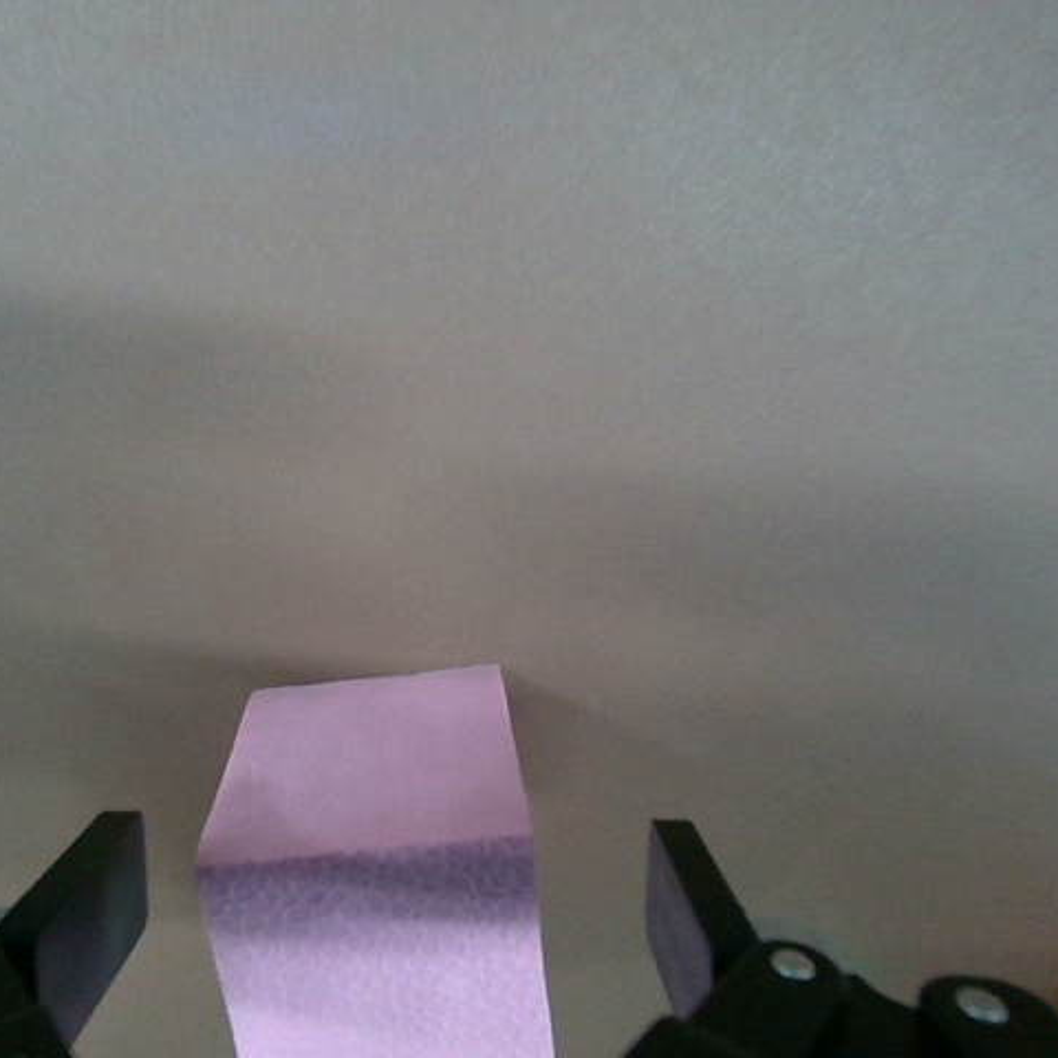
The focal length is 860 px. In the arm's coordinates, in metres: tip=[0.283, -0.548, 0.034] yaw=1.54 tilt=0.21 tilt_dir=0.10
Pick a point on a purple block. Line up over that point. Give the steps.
Purple block: at (369, 898)
Going straight down, the gripper lands at: (398, 861)
Gap right in the image: about -0.004 m
Gap up in the image: about 0.010 m (as if seen from straight overhead; perspective puts the point's pixel below the landing spot)
Image right, in the arm's axes = (cos(yaw), sin(yaw)) = (cos(1.54), sin(1.54)) = (0.031, 1.000)
Image up, in the arm's axes = (-sin(yaw), cos(yaw)) = (-1.000, 0.031)
Move = gap right * image right + gap up * image up = -0.004 * (0.031, 1.000) + 0.010 * (-1.000, 0.031) = (-0.010, -0.004) m
Target = tip + move = (0.283, -0.548) + (-0.010, -0.004) = (0.273, -0.552) m
Length of the move = sqrt((-0.010)^2 + (-0.004)^2) = 0.011 m
Lined up before the move (within 0.02 m)? 0.011 < 0.02, so yes
